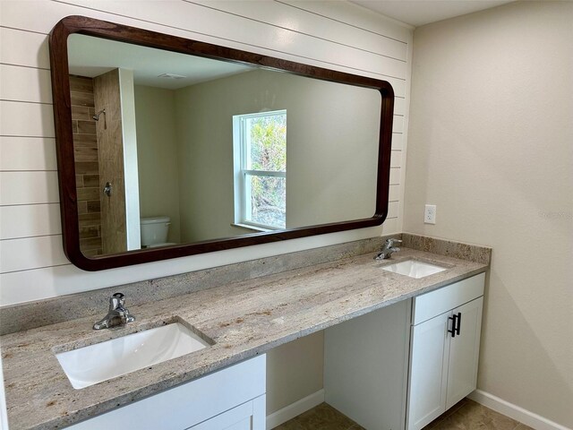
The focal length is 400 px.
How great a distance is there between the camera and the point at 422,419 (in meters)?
2.04

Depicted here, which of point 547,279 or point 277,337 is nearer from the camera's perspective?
point 277,337

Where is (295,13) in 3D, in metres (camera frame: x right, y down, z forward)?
(0.04, -0.96, 1.92)

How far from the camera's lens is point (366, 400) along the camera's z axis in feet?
7.09

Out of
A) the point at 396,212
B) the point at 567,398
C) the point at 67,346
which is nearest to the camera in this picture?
the point at 67,346

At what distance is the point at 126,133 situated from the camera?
1493 mm

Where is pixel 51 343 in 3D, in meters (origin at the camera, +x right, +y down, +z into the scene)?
(-0.74, 0.40, 1.26)

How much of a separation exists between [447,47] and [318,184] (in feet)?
3.70

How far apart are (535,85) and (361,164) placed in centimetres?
96

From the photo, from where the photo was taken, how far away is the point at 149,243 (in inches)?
62.4

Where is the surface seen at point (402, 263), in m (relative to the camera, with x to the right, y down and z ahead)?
(0.70, 0.29, 2.42)

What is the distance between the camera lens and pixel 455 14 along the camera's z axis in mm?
2246

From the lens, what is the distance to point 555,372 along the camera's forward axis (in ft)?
6.82

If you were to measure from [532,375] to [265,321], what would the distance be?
164 centimetres

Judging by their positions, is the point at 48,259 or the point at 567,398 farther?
the point at 567,398

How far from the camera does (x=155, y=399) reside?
3.55 feet

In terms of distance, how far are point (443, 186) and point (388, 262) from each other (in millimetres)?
595

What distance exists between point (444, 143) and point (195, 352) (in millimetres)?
1899

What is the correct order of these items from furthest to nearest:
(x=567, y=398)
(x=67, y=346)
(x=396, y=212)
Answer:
(x=396, y=212), (x=567, y=398), (x=67, y=346)

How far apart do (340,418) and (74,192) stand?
1.84m

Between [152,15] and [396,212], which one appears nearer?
[152,15]

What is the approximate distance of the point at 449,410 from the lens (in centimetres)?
234

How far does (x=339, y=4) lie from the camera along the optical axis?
2.08m
